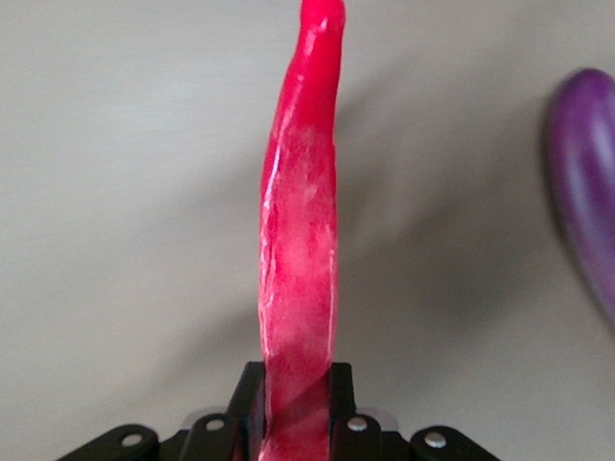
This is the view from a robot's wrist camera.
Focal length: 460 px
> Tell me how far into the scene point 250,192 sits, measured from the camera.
21.8cm.
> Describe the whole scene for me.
Your black gripper jaws are at the bottom of the view, with a long, glossy red object resembling a chili pepper between them. Part of a smooth purple object, which looks like an eggplant, shows at the right edge. The background is a plain, pale grey surface with soft shadows across it.
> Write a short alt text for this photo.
A shiny red chili-like object between black gripper jaws, with a purple object partly in view over a pale surface.
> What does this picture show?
A long, shiny red object that looks like a chili pepper is between the black jaws of your gripper, with part of a glossy purple object at the right edge.
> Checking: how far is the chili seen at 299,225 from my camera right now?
13.4cm.
